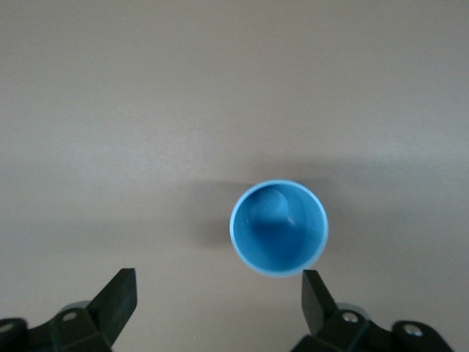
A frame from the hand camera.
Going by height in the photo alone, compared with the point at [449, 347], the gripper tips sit higher.
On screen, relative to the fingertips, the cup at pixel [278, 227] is higher.
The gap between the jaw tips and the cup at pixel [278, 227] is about 19.0 centimeters.
